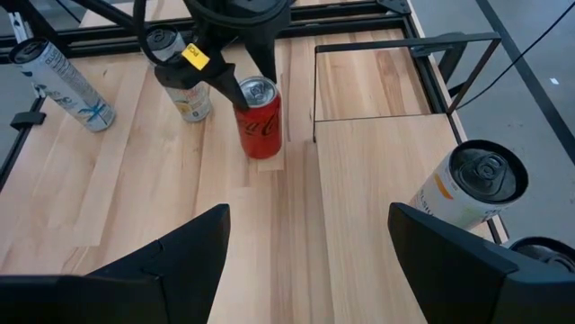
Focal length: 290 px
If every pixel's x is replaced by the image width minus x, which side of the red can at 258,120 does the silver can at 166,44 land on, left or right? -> Right
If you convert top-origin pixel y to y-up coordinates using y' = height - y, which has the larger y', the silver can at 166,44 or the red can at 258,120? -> The silver can
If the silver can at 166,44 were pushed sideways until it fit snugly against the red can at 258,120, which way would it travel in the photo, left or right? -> Right
